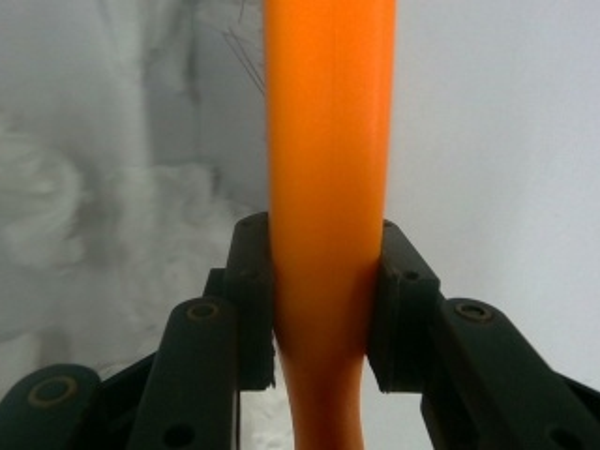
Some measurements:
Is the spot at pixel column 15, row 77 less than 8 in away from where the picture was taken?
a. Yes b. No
a.
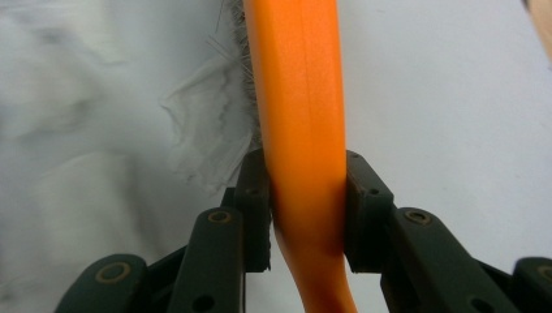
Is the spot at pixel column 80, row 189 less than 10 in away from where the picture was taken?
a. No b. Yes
b.
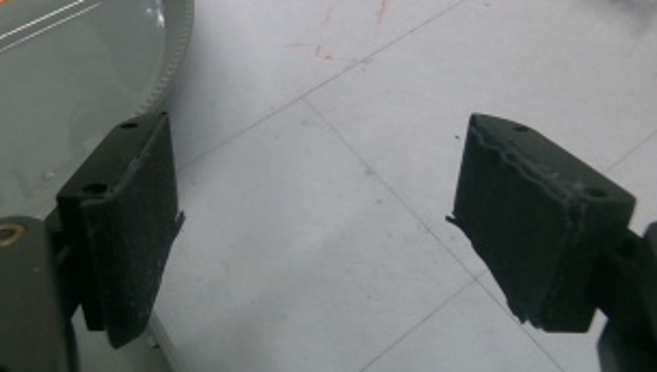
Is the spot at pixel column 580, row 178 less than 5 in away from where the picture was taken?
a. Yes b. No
a.
